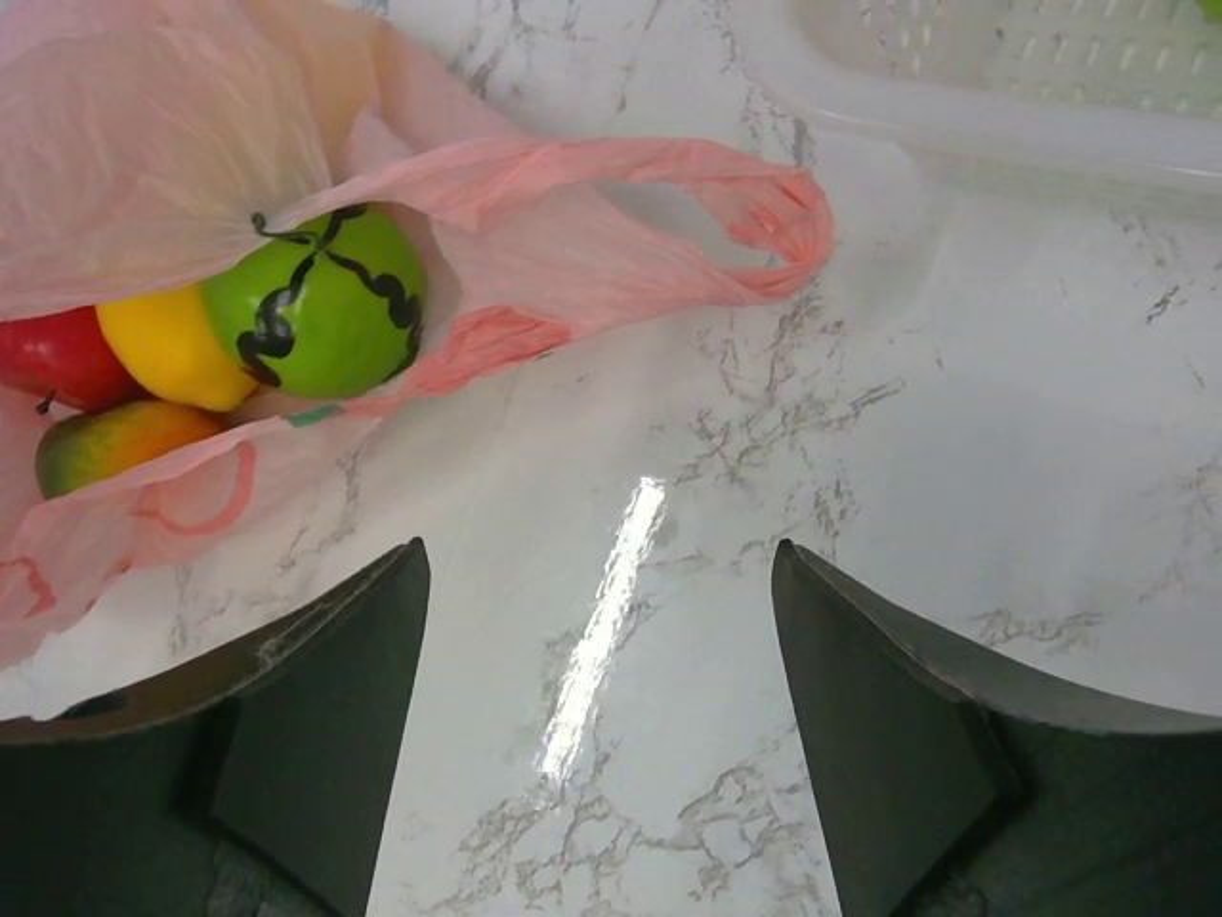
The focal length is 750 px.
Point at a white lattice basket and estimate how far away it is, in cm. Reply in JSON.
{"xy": [1020, 67], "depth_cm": 24.5}
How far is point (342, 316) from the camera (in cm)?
26.6
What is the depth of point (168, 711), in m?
0.07
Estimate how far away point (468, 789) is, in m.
0.30
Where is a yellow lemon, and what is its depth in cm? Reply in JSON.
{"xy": [159, 333], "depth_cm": 30.3}
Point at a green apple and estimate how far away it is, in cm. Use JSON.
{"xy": [319, 310], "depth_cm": 26.2}
